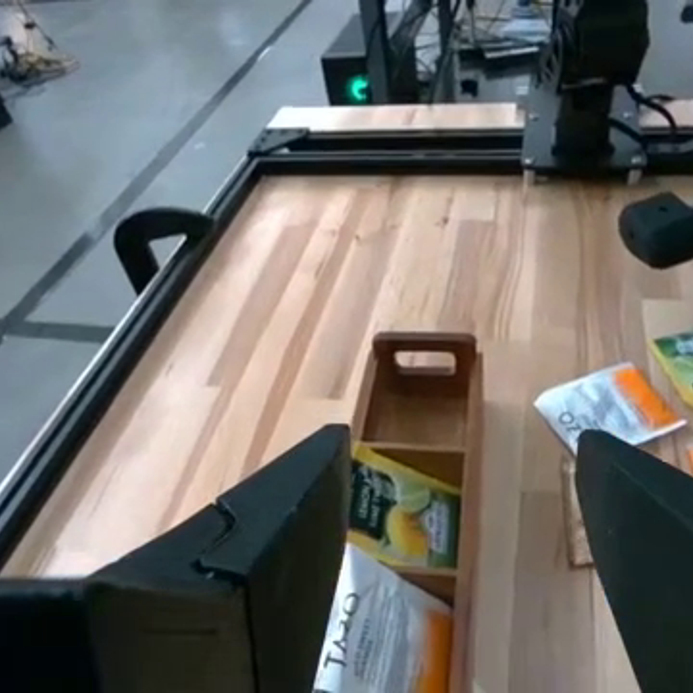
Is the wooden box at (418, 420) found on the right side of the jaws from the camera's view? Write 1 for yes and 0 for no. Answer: 0
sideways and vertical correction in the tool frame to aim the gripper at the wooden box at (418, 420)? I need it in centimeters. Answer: Left by 1.2 cm, down by 13.9 cm.
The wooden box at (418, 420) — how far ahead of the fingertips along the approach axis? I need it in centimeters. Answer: Approximately 29.8 cm.
